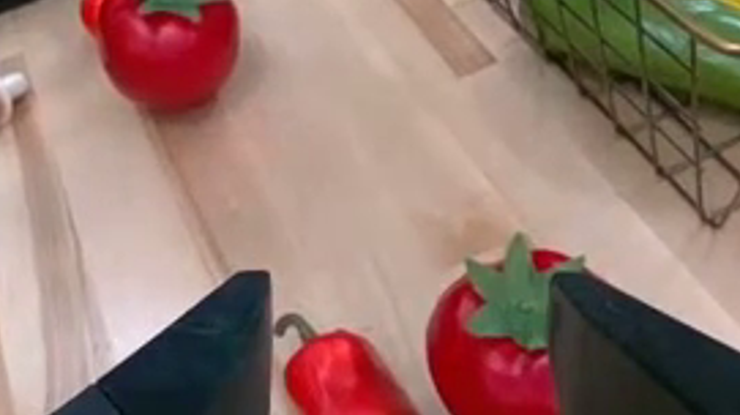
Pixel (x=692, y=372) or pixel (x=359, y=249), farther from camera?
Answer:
pixel (x=359, y=249)
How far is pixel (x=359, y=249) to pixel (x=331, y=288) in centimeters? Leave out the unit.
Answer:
2.2
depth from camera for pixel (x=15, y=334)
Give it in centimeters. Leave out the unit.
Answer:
37.9
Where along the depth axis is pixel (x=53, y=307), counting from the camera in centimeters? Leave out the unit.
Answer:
38.5
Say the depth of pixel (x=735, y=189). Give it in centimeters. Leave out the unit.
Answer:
37.7
